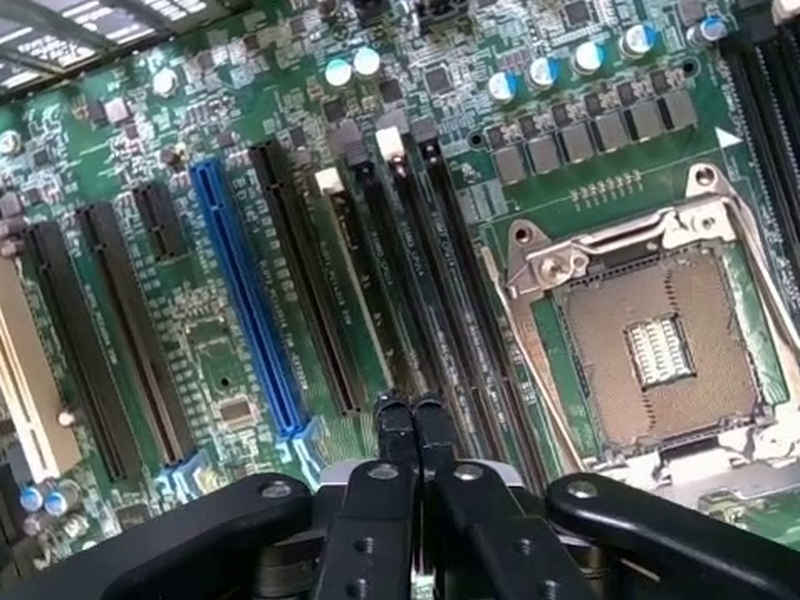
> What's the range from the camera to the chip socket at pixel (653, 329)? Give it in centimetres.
20.1cm.
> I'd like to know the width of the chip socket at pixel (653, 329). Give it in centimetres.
4.8cm.
